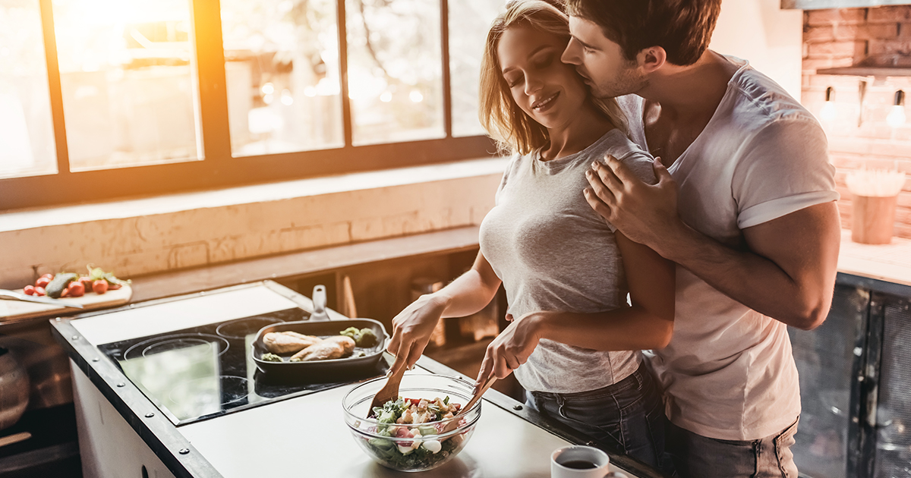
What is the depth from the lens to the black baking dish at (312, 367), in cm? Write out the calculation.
Edges: (252, 353), (385, 348)
Real span across the line of sight ~ 31.8 cm
Apparent span = sqrt((385 - 252)**2 + (353 - 348)**2) = 133 px
Focal length ~ 760 px
Distance = focal length * real span / apparent span = 760 * 31.8 / 133 = 181.7 cm
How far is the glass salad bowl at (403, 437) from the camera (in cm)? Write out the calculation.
Edges: (344, 416), (480, 416)
Real span across the line of sight ~ 23.6 cm
Apparent span = 480 - 344 = 136 px
Distance = focal length * real span / apparent span = 760 * 23.6 / 136 = 131.9 cm
